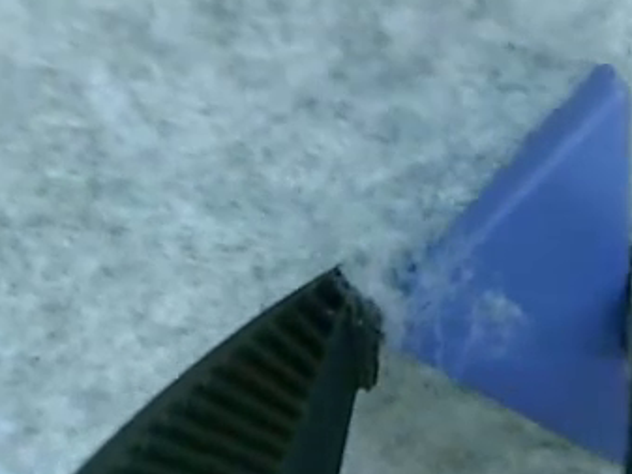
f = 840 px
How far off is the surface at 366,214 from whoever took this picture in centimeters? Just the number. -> 10.8
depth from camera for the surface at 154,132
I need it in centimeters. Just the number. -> 10.3
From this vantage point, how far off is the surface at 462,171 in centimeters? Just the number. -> 10.3
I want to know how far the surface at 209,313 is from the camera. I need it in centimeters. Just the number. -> 11.9
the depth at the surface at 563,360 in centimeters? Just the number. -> 10.8
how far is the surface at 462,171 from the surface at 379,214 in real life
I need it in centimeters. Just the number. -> 1.2
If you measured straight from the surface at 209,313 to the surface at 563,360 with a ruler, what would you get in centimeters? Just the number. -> 4.8
